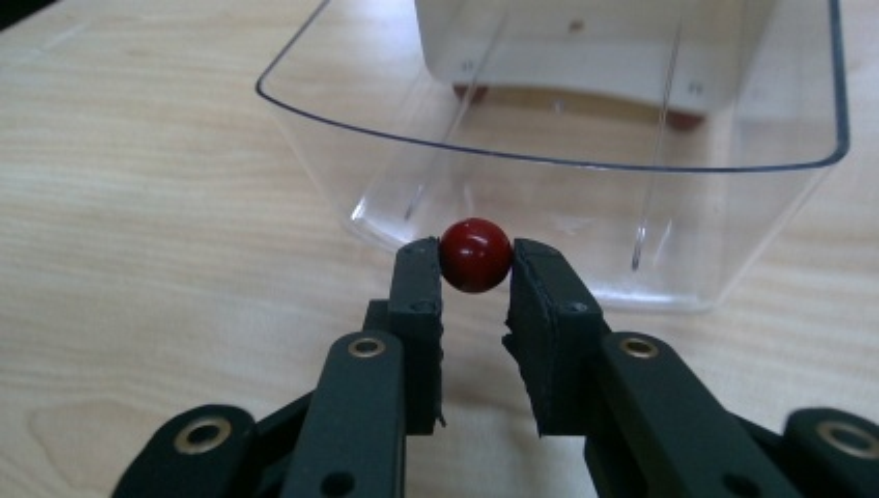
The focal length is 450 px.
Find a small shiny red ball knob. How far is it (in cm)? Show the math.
Position in the image: (475, 254)
Endpoints: (475, 218), (475, 293)
Span in the image = 293 - 218 = 75 px
Physical span ≈ 1.8 cm
Depth = focal length · physical span / span in the image = 450 · 1.8 / 75 = 10.8 cm
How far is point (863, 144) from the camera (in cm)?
16.9
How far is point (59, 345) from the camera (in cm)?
15.6
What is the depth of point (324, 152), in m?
0.208
